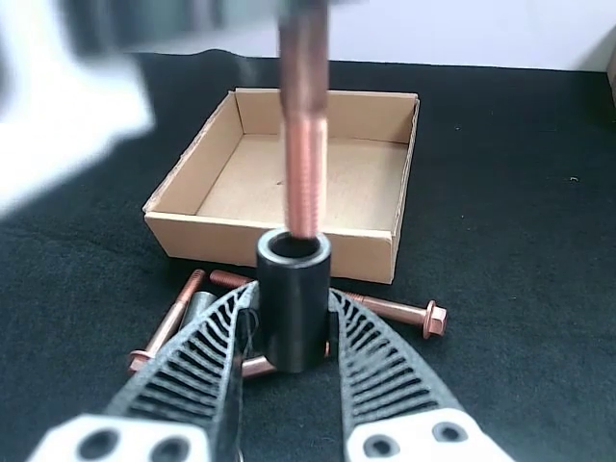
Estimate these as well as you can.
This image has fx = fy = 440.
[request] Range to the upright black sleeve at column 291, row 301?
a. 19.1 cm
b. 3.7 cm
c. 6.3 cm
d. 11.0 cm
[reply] d.
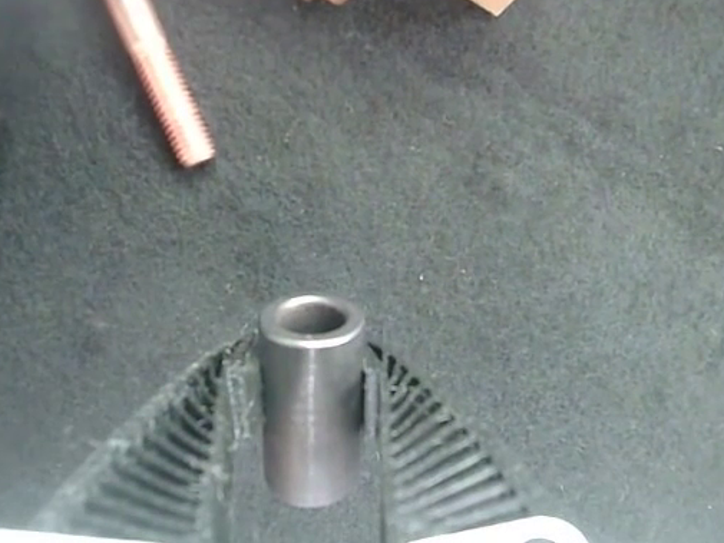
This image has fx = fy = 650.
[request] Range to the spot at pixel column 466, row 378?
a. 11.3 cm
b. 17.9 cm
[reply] b.
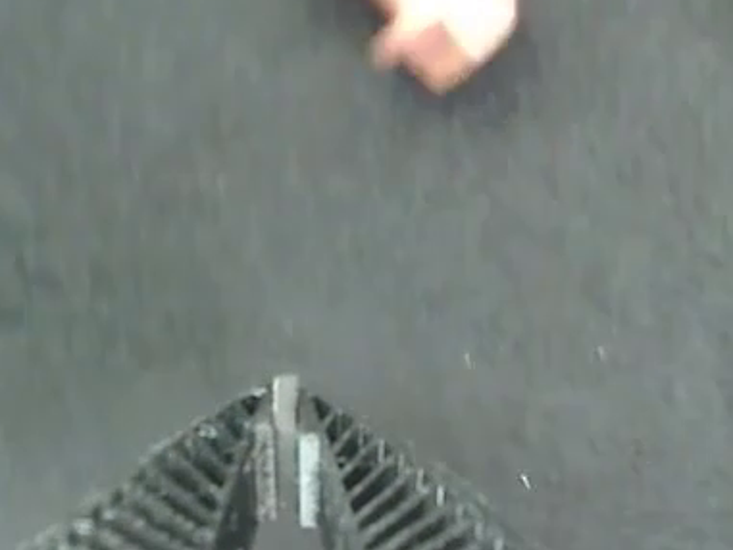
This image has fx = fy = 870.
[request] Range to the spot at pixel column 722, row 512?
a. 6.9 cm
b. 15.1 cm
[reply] b.
